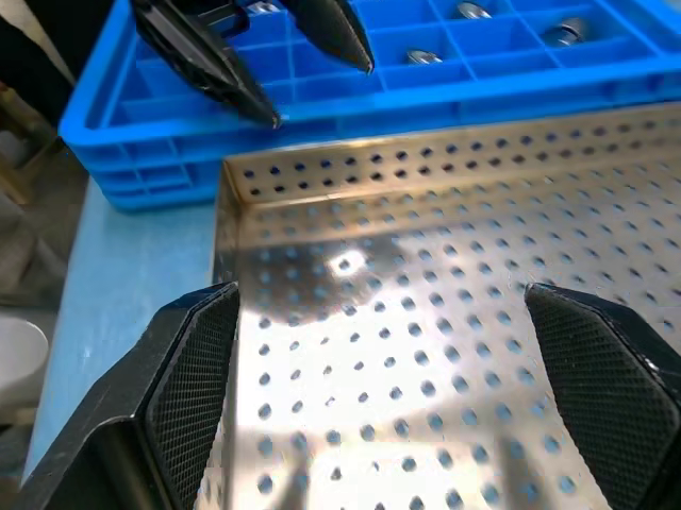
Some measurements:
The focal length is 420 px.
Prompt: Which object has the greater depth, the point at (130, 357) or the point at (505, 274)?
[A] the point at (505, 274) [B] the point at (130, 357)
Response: [A]

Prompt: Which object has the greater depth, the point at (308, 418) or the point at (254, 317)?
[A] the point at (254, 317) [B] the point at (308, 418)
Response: [A]

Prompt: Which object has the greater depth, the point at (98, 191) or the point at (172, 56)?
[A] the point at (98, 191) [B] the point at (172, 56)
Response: [A]

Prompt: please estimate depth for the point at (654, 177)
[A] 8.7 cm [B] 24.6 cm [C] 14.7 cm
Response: [B]

